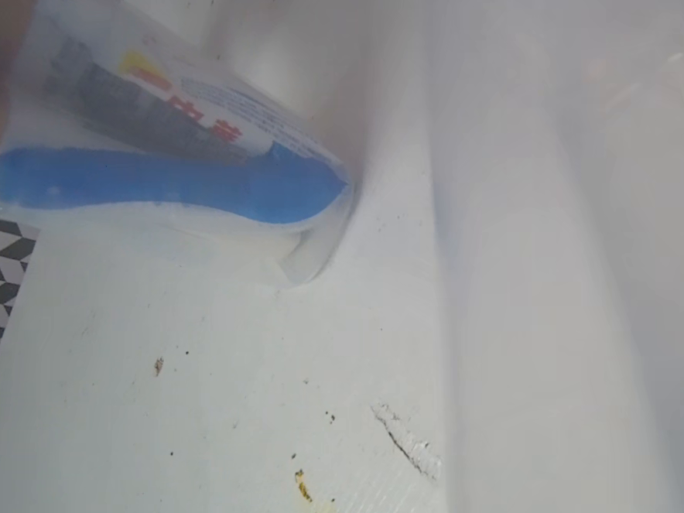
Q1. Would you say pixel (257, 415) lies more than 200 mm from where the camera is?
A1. Yes.

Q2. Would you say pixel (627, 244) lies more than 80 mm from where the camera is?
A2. Yes.

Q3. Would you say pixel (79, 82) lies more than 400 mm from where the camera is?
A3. No.

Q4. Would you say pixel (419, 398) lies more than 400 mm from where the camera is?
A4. No.

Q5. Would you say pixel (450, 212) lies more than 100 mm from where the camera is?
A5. Yes.

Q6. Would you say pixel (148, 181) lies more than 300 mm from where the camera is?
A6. No.

